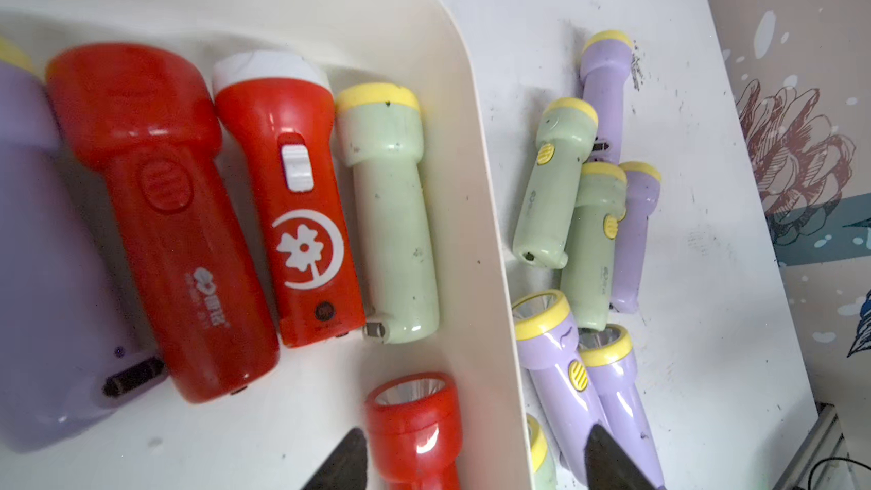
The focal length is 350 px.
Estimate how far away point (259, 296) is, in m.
0.14
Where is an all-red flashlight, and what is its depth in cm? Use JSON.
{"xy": [413, 407], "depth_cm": 15.3}
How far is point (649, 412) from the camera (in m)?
0.31
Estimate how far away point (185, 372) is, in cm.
12.1
